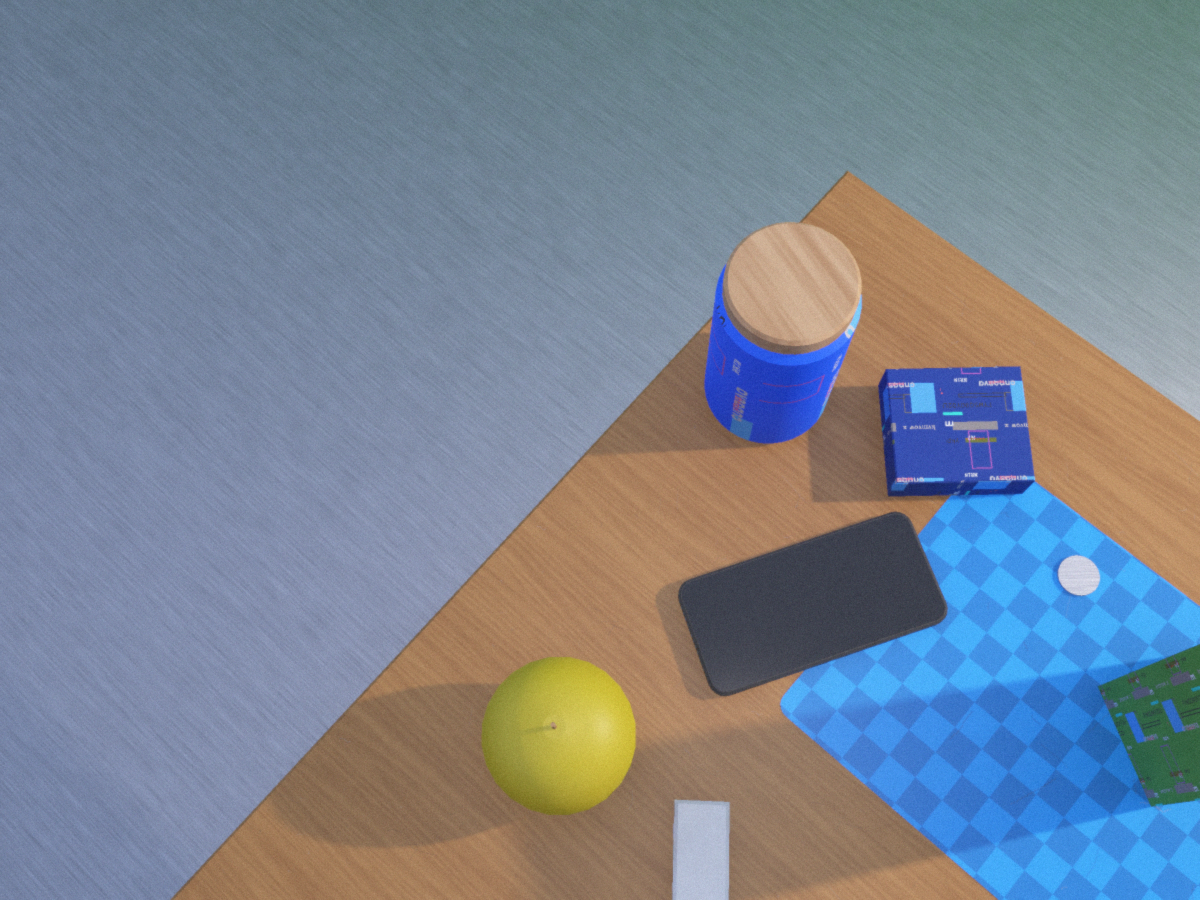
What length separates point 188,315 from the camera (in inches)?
70.25

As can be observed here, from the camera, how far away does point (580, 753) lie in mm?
629

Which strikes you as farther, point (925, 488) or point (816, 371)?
point (925, 488)

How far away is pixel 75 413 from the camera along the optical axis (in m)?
1.74

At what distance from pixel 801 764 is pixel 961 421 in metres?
0.22

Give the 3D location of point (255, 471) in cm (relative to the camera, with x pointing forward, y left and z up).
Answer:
(170.4, 47.2, -2.9)

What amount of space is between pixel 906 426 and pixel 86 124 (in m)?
1.59

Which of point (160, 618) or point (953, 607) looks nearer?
point (953, 607)

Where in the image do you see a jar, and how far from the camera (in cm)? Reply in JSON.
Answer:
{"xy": [780, 330], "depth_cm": 62.1}

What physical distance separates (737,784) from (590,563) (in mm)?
151

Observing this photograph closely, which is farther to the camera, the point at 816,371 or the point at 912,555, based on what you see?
the point at 912,555

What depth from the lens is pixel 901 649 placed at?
2.342ft

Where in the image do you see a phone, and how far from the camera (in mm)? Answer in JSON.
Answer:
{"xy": [811, 603], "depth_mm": 716}

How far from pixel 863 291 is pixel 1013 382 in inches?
4.39

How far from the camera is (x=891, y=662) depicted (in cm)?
71.2

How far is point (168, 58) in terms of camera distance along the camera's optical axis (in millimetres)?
1929

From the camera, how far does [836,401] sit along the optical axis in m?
0.76

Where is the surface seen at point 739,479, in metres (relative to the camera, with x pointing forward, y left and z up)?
(0.750, -0.084, -0.018)

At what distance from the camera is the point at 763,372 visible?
0.65 metres
